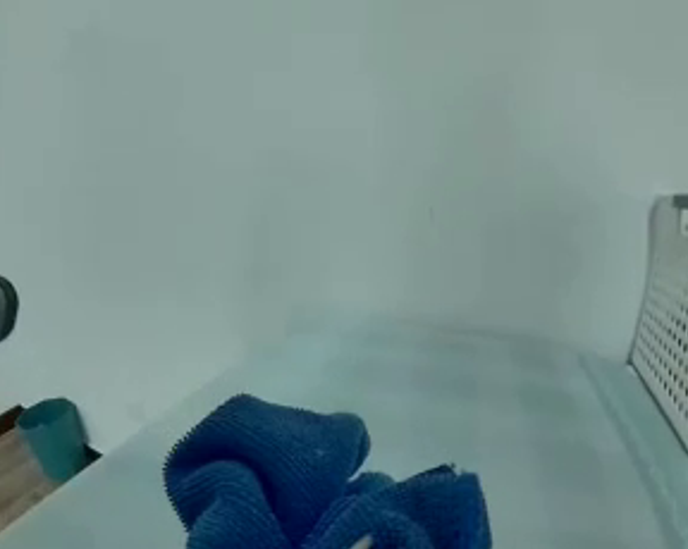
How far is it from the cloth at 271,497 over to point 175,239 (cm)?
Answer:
66.9
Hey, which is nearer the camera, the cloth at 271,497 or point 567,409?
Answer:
cloth at 271,497
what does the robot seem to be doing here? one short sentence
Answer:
It seems to be handling a blue cloth over a pale surface, maybe to wipe or fold it.
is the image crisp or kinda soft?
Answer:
soft, a bit blurry
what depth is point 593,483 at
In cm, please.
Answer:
21.2
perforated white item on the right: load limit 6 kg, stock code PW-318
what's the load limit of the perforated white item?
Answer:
6 kg
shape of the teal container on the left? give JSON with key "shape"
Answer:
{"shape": "cylinder"}
